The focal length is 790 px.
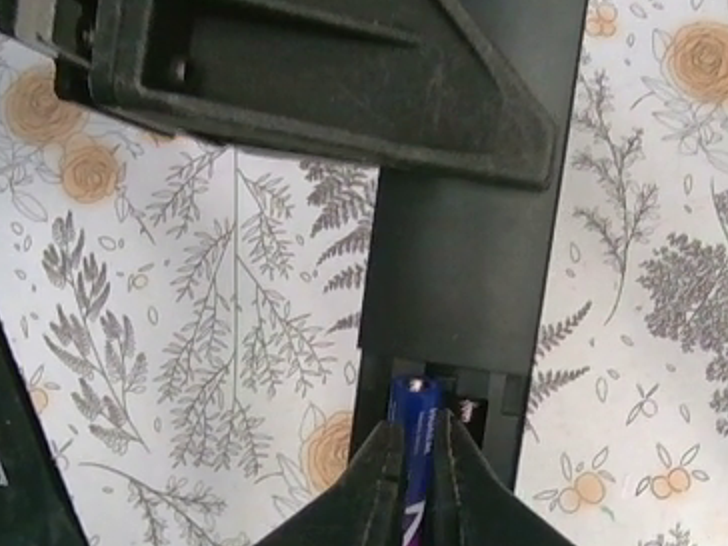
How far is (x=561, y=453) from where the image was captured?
1.031 ft

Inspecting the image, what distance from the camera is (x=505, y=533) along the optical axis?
8.9cm

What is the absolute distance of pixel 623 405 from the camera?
316mm

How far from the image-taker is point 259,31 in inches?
6.19

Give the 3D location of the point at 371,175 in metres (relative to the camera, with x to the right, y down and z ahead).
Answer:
(0.004, -0.043, 0.352)

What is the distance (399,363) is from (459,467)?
51 mm

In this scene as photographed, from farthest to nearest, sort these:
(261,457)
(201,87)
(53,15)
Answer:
(261,457), (201,87), (53,15)

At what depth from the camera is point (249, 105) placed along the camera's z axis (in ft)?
0.519

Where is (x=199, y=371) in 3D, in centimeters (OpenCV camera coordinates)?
(-7.0, 4.2, 33.9)

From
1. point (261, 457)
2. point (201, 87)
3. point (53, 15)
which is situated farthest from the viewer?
point (261, 457)

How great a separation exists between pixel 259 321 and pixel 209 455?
0.060 metres

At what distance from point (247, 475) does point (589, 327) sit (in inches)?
6.15

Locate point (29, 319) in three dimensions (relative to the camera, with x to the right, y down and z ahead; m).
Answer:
(-0.145, 0.021, 0.353)

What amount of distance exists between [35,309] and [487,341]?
25.7cm

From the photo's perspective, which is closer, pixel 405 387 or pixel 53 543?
pixel 405 387

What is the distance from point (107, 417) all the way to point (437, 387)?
0.220 meters

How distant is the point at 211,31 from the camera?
0.157m

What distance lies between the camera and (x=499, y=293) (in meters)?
0.160

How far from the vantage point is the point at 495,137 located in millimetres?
153

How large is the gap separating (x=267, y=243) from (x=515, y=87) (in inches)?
8.32

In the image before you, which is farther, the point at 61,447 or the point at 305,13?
the point at 61,447

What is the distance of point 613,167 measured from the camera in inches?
13.47

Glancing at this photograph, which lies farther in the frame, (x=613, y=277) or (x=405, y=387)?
(x=613, y=277)
